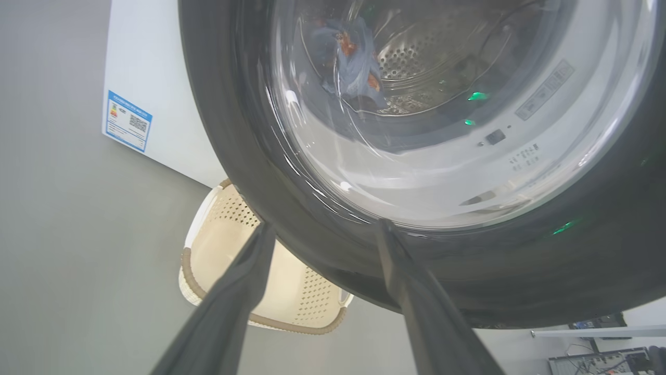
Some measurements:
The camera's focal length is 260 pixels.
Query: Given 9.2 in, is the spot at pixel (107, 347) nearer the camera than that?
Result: no
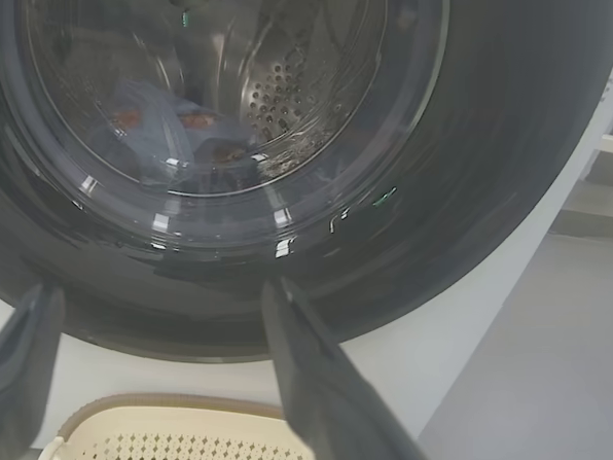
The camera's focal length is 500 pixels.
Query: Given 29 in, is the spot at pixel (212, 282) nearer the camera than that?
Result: yes
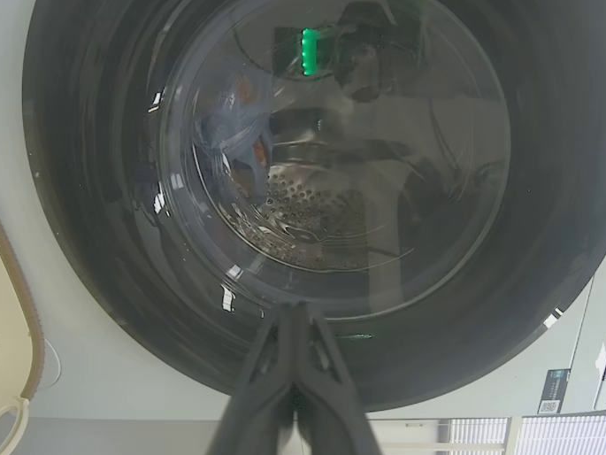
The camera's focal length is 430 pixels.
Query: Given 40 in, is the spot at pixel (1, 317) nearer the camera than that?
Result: yes
